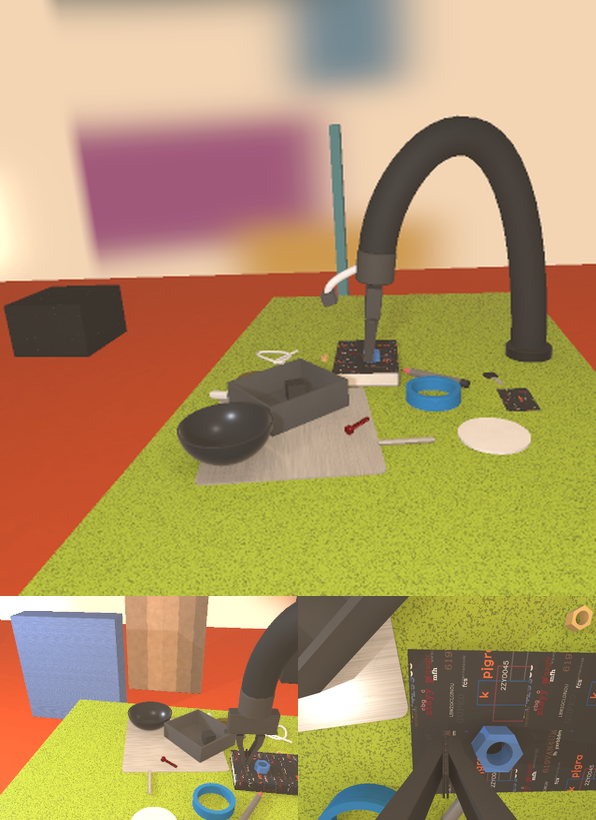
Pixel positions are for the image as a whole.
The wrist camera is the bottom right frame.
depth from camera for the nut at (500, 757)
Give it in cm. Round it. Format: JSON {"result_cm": 14}
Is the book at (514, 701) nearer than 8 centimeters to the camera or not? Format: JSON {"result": false}
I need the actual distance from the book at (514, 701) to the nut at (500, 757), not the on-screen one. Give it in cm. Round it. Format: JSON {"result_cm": 5}
